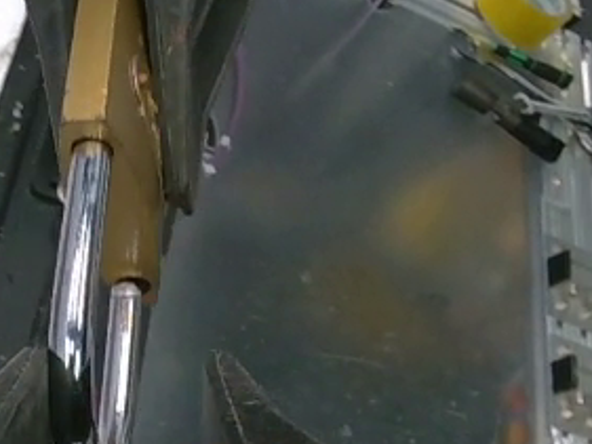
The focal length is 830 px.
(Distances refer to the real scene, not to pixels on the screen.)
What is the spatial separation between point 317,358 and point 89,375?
52.6cm

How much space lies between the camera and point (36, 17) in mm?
184

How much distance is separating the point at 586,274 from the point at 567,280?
2.1 cm

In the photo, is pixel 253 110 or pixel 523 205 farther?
pixel 523 205

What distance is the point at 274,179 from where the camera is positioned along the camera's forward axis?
0.712 metres

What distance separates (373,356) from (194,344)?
0.162 metres

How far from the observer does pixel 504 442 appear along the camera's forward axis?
0.722 metres

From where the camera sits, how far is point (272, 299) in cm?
65.8

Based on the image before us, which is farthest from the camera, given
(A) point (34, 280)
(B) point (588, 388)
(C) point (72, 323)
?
(B) point (588, 388)

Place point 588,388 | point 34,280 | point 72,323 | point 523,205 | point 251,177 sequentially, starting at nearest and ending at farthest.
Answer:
point 72,323, point 34,280, point 251,177, point 588,388, point 523,205

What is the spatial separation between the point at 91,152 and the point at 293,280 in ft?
1.729

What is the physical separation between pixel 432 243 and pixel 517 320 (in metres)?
0.107

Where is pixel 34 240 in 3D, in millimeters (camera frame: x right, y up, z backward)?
(-187, -13, -573)

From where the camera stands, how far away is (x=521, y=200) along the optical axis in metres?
0.867

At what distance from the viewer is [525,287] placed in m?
0.817

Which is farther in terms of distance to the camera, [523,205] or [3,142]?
[523,205]

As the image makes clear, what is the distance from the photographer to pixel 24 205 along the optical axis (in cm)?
58.2

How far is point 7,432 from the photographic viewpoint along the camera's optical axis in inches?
3.87

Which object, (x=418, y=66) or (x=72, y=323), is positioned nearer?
(x=72, y=323)

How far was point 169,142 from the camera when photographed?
190mm

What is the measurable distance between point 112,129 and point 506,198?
73.9cm

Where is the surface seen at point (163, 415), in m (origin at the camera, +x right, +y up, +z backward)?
(-0.093, -0.136, -0.567)

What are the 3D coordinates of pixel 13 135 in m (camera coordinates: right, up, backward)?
(-0.211, 0.065, -0.600)
